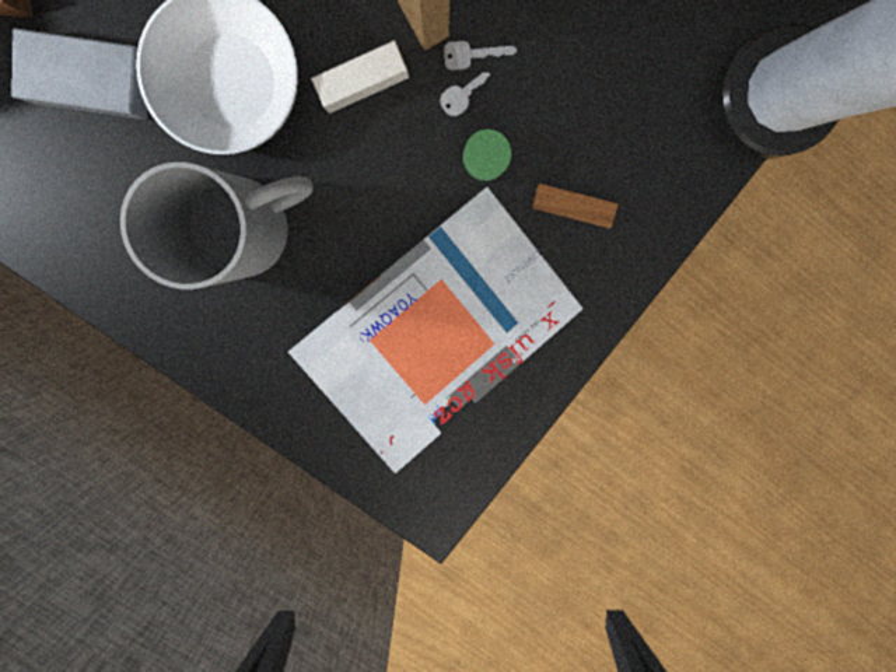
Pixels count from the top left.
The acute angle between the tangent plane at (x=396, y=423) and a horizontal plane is 12°.
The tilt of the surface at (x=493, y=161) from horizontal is 0°.
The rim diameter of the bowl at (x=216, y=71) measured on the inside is 10.4 cm.
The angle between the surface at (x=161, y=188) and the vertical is 0°.
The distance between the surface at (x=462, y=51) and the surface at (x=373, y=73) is 6.9 cm.
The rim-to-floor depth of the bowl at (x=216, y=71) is 2.7 cm.
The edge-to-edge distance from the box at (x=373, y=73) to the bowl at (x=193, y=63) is 0.9 cm.
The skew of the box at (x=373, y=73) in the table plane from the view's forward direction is 69°.
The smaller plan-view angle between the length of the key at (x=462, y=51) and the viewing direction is 87°.
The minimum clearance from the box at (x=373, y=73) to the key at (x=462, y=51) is 2.8 cm.
